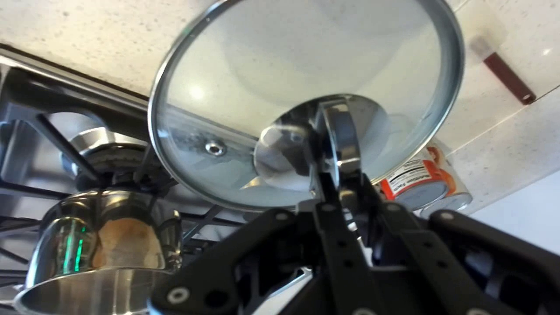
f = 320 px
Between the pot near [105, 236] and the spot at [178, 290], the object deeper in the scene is the pot near [105, 236].
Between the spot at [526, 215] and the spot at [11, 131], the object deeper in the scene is the spot at [526, 215].
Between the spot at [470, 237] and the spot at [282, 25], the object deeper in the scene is the spot at [282, 25].
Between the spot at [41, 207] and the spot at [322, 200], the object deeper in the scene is the spot at [41, 207].
